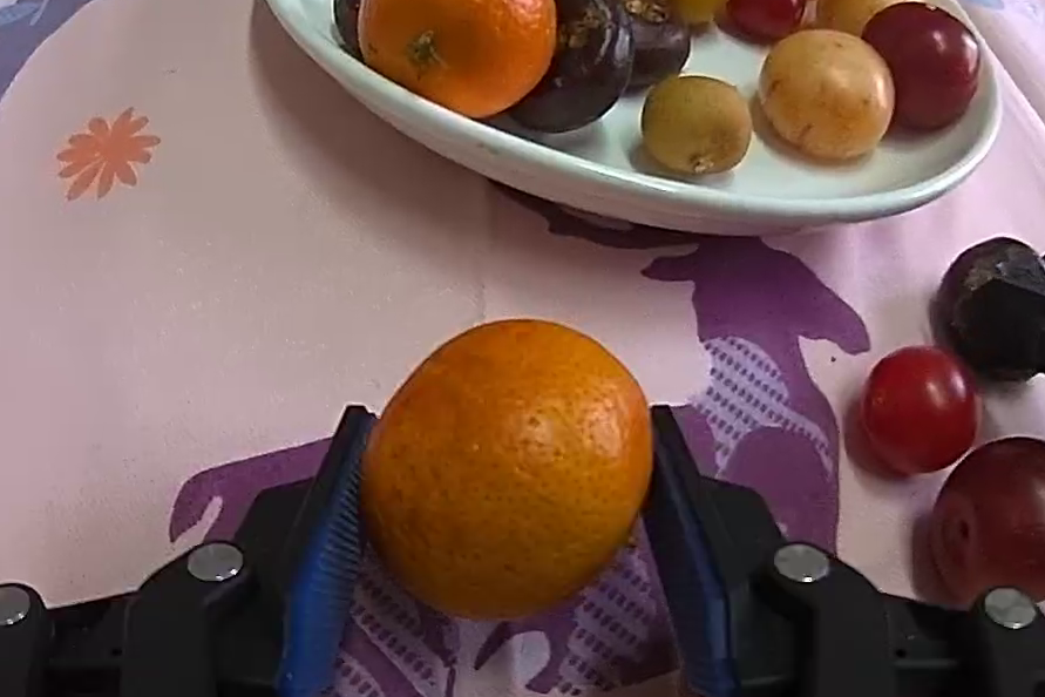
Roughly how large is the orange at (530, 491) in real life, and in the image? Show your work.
Physical span ≈ 3.8 cm
Edge pixels: (406, 380), (609, 561)
Span in pixels = √((609 − 406)² + (561 − 380)²) = 272 px
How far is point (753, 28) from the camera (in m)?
0.232
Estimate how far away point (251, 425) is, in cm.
13.8
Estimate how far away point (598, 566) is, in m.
0.093
